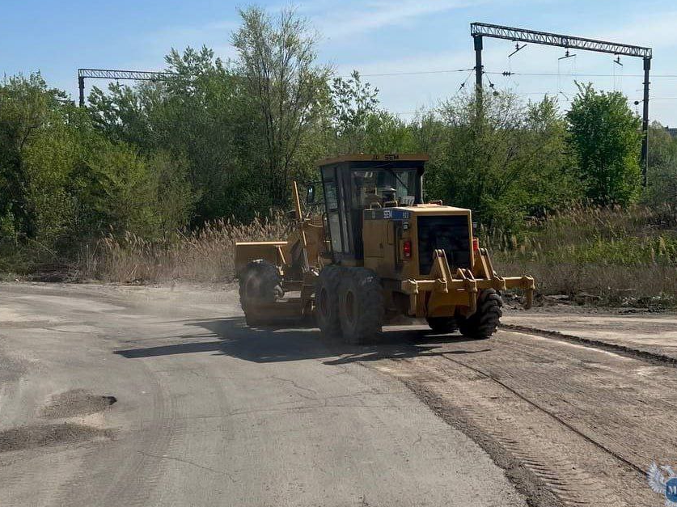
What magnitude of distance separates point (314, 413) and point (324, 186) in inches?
280

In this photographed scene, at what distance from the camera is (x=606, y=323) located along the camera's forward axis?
616 inches

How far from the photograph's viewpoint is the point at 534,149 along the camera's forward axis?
2784 cm

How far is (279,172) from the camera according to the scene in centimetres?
3761

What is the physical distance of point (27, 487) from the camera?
6.81 metres

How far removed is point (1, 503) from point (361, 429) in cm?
329

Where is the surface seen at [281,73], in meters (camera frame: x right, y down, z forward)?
(-2.49, -7.90, 36.76)

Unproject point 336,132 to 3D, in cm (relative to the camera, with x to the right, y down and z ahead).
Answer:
(-8, -592, 4070)

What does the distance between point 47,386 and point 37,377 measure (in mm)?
714

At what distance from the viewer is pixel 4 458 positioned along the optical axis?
7.70 metres

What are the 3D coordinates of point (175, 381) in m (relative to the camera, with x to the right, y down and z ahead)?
(-2.14, 1.68, 11.00)

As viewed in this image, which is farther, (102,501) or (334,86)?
(334,86)

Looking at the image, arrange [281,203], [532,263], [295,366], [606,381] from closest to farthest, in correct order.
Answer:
[606,381]
[295,366]
[532,263]
[281,203]

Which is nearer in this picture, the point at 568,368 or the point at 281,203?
the point at 568,368

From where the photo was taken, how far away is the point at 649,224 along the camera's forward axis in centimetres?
2966

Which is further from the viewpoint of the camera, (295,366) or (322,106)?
(322,106)

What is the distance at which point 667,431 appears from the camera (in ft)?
25.1

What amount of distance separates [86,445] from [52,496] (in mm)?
1496

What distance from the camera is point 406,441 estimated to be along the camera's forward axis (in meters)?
7.65

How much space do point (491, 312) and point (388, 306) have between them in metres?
1.69

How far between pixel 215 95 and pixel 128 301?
20.8 m

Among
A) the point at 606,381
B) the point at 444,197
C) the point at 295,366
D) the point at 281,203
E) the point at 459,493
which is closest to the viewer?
the point at 459,493

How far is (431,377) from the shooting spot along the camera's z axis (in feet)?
34.8
